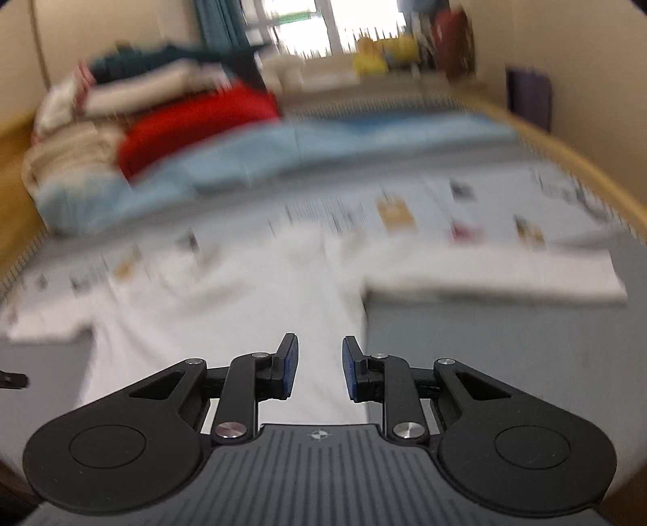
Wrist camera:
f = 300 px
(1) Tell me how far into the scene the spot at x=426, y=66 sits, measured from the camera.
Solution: About 1.174 m from the camera.
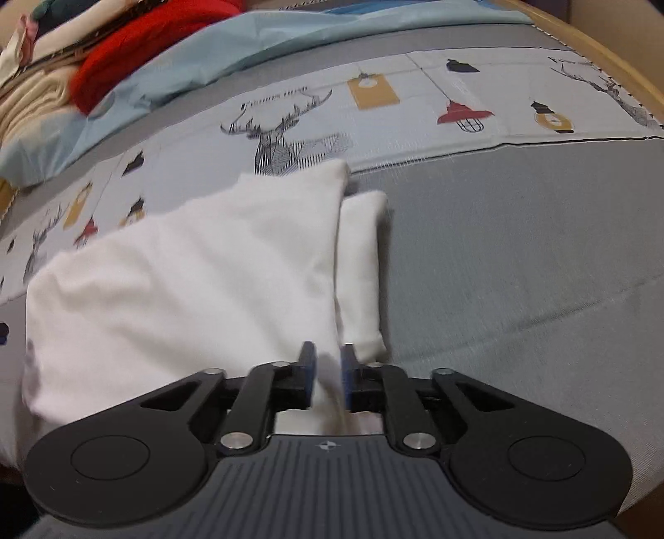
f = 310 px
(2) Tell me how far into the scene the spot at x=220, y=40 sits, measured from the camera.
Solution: About 0.537 m from the camera.
